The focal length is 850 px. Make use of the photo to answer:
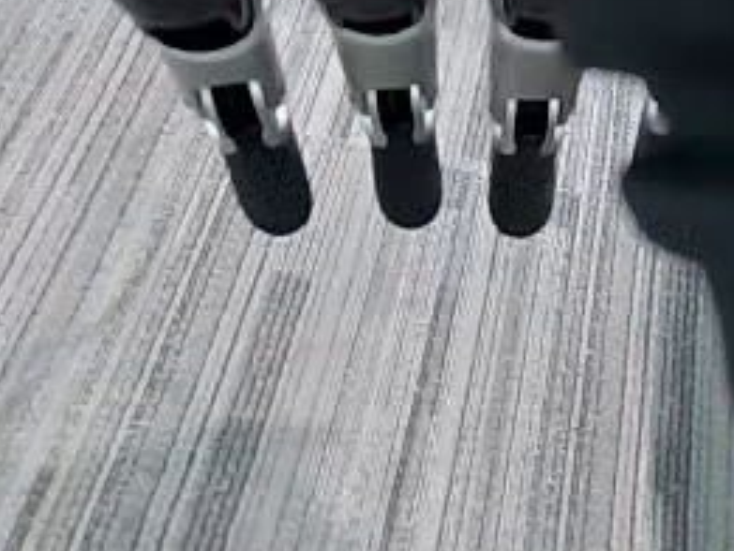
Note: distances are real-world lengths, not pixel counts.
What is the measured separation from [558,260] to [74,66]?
37.6 centimetres

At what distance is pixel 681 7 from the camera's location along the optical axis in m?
0.07

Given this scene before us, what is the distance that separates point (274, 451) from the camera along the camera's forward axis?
0.52 m

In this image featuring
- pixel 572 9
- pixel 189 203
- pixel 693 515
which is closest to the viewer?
pixel 572 9

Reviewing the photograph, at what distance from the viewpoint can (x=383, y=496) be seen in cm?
51.5

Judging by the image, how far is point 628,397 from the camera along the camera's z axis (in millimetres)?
556

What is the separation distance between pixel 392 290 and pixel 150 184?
181 mm

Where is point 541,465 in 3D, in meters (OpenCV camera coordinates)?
(0.112, 0.122, 0.531)

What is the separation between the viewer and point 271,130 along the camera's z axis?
0.476 ft

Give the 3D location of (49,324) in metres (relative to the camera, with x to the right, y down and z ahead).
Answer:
(-0.195, 0.031, 0.549)

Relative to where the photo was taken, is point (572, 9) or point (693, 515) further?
point (693, 515)

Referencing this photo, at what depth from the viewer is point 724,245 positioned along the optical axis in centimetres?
7.0

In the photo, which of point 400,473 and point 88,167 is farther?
point 88,167

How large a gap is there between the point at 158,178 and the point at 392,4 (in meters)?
0.50

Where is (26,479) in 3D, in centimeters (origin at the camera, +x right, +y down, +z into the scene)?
(-19.2, 11.7, 50.6)

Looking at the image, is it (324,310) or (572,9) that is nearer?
(572,9)

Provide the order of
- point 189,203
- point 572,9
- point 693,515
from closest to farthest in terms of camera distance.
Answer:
point 572,9 → point 693,515 → point 189,203

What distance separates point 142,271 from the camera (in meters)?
0.57

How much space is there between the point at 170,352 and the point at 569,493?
267 mm

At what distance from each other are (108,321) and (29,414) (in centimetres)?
7.1

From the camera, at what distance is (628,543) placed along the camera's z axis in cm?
51.1

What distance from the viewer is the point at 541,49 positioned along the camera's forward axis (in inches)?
5.29

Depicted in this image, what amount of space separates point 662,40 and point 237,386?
489 mm
